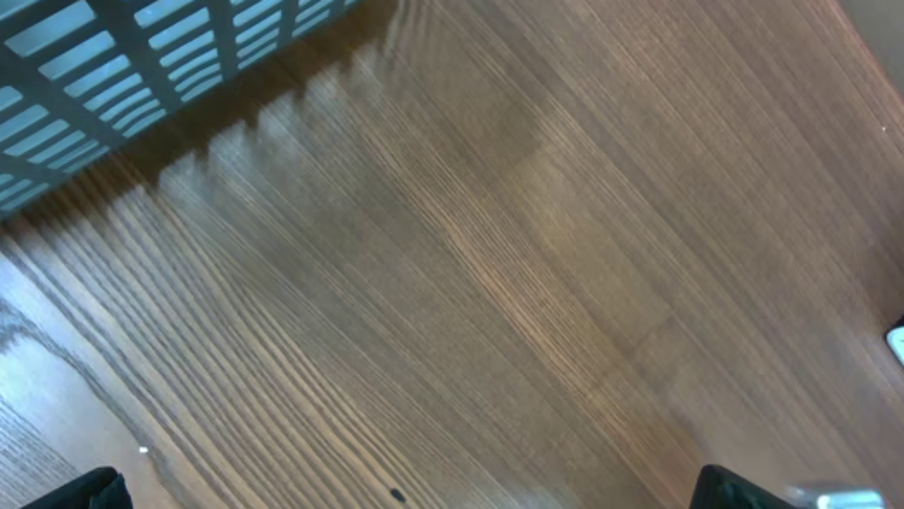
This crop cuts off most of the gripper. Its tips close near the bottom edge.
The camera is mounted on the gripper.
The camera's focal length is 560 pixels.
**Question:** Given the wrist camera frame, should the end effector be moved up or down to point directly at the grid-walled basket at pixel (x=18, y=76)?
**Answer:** up

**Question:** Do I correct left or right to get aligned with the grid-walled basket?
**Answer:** left

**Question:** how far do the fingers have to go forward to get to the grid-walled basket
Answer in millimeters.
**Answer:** 122

